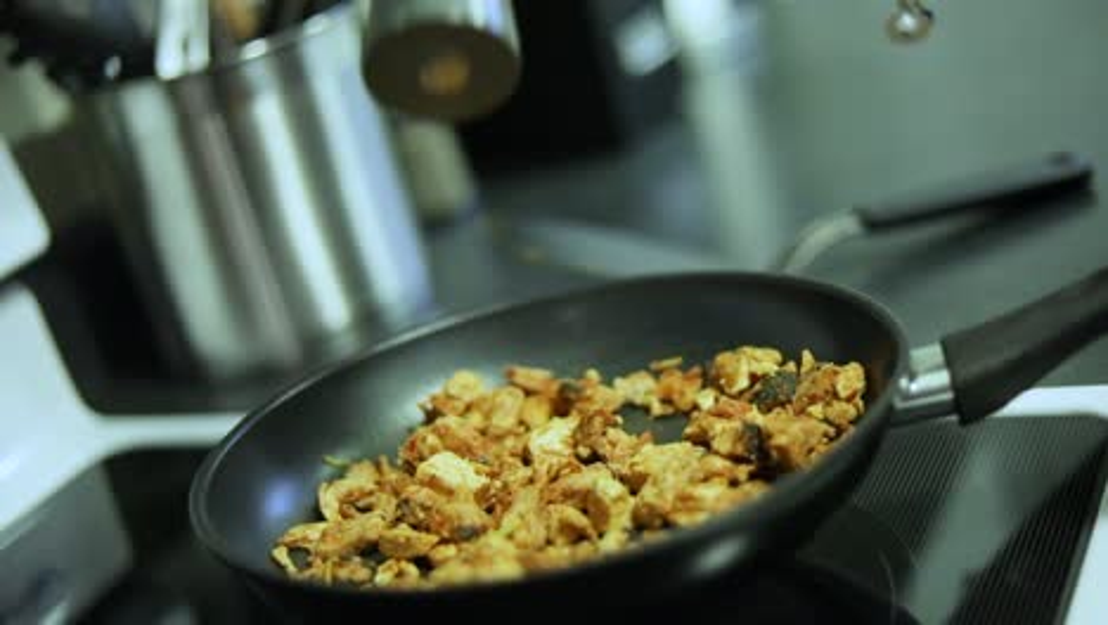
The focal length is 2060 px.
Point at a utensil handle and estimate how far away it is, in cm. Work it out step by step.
Pixel: (983, 192)
Edge pixels: (860, 218), (1090, 169)
Size in the image = sqrt((1090 - 860)**2 + (218 - 169)**2) = 235 px
Real size ~ 12.2 cm
Distance = focal length * real size / size in the image = 2060 * 12.2 / 235 = 106.9 cm
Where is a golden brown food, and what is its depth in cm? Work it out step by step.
Pixel: (567, 469)
Edge pixels: (273, 550), (865, 389)
Size in the image = sqrt((865 - 273)**2 + (550 - 389)**2) = 614 px
Real size ~ 24.1 cm
Distance = focal length * real size / size in the image = 2060 * 24.1 / 614 = 80.9 cm
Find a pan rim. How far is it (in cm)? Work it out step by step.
Pixel: (623, 555)
Edge pixels: (190, 512), (900, 377)
Size in the image = sqrt((900 - 190)**2 + (512 - 377)**2) = 723 px
Real size ~ 25.1 cm
Distance = focal length * real size / size in the image = 2060 * 25.1 / 723 = 71.5 cm
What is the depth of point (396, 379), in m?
0.925
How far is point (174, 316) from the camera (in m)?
1.126
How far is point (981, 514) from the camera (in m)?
0.786
